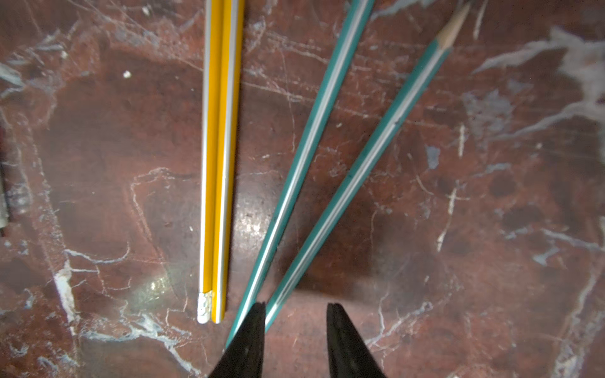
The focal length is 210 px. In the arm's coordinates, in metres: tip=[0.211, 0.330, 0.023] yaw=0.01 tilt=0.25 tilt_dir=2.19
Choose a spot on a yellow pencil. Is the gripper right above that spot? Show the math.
Yellow pencil: pixel (219, 289)
Spot straight below the gripper: (301, 286)
Offset right in the picture ≈ -0.042 m
Offset up in the picture ≈ -0.002 m
Picture right, in the arm's axes = (cos(yaw), sin(yaw)) = (cos(0.01), sin(0.01)) = (1.000, 0.010)
Picture up, in the arm's axes = (-sin(yaw), cos(yaw)) = (-0.010, 1.000)
Move = offset right × picture right + offset up × picture up = -0.042 × (1.000, 0.010) + (-0.002) × (-0.010, 1.000) = (-0.042, -0.002) m
Goal = tip + move = (0.211, 0.330) + (-0.042, -0.002) = (0.169, 0.328) m
Length of the move = √((-0.042)² + (-0.002)²) = 0.042 m
Lined up (within 0.02 m)? 0.042 ≥ 0.02, so no
